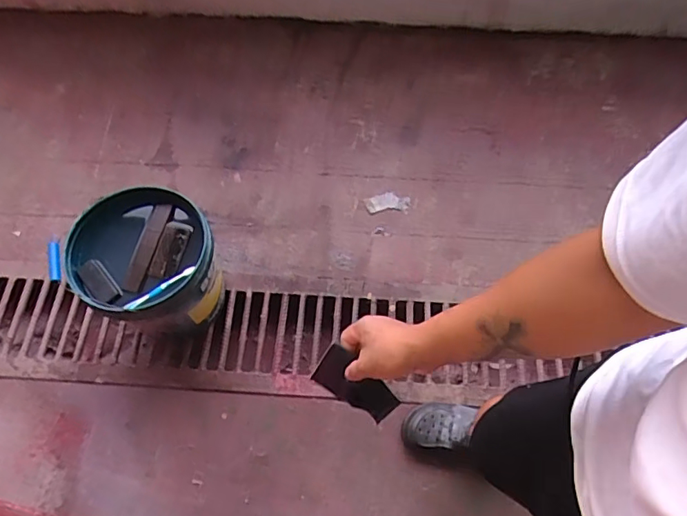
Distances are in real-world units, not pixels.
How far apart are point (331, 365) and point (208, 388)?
0.77m

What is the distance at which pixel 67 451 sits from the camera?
1.26 meters

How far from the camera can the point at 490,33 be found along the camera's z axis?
7.718ft

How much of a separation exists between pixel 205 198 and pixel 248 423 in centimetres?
73.9

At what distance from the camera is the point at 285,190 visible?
64.94 inches

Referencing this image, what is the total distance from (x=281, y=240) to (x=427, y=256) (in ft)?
1.47

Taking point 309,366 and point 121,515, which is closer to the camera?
point 121,515

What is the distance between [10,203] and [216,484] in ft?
3.88

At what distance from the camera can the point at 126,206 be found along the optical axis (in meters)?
1.25

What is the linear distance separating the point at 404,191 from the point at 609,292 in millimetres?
1233

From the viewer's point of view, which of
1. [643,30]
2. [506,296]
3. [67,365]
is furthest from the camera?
[643,30]

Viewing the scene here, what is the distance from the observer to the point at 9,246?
157.4 centimetres

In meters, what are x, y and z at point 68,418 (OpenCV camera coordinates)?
(-0.713, 0.416, 1.292)

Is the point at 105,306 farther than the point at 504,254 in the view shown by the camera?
No

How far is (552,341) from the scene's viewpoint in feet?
1.49

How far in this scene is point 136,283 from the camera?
3.877ft

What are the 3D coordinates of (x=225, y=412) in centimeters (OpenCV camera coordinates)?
(-30.3, 39.9, 128.5)

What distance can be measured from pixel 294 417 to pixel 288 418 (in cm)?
1.6

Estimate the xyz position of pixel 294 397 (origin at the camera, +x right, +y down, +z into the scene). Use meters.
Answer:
(-0.127, 0.361, 1.286)

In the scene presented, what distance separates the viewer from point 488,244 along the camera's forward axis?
4.857 feet

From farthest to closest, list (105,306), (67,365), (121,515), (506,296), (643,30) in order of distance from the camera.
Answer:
(643,30), (67,365), (121,515), (105,306), (506,296)

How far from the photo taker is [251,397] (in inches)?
51.06

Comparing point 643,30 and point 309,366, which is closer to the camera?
point 309,366
